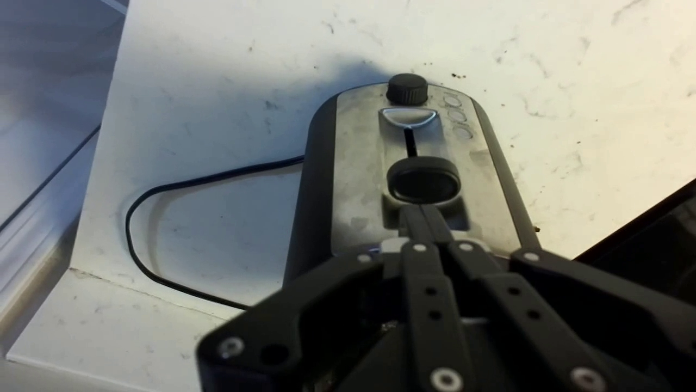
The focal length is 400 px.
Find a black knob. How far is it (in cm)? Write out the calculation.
Pixel: (406, 90)
Opposite edges: (387, 89), (427, 89)
Apparent span = 427 - 387 = 40 px
Physical span: about 2.7 cm
Distance from the camera = focal length * physical span / apparent span = 400 * 2.7 / 40 = 27.0 cm
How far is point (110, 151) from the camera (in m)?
0.369
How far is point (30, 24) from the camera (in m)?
0.749
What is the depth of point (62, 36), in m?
0.776
